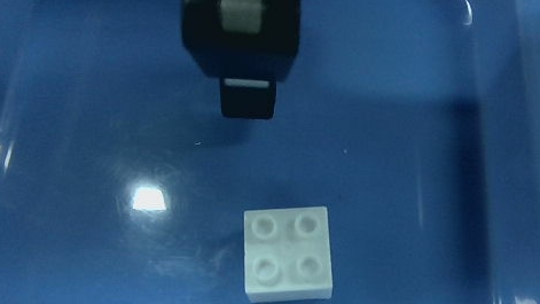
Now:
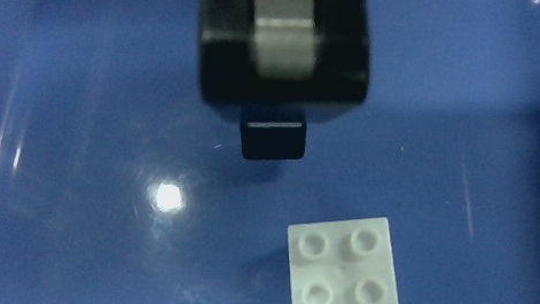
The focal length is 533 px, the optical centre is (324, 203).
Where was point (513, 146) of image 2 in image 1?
[438, 150]
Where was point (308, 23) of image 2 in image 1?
moved
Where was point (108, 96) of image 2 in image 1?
[93, 98]
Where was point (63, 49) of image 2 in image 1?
[55, 56]
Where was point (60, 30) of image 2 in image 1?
[52, 38]
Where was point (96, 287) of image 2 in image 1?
[80, 261]
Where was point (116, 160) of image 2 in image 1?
[99, 153]
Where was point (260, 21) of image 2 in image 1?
moved
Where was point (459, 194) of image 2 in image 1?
[391, 189]
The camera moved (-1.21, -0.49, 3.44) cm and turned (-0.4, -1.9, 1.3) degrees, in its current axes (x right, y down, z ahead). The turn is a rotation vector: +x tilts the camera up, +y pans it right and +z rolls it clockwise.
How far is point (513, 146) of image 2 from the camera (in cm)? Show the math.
Same point in image 1: (438, 150)
Lens distortion: small
Corrected for the turn = (438, 150) rotated by (0.4, 1.9, -1.3) degrees = (455, 143)
Disparity in x = 455 − 513 = -58 px
Pixels from centre = 455 − 324 = 131 px
Depth = (focal length × move right − pixels from centre × move ahead) / disparity = (533 × (-1.21) − 131 × 3.44) / (-58) = (-644.93 − 450.64) / (-58) = -1095.57 / (-58) = 18.9 cm
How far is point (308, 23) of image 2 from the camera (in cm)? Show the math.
Same point in image 1: it moved, so can't triangulate
Depth by eye ≈ 8.3 cm
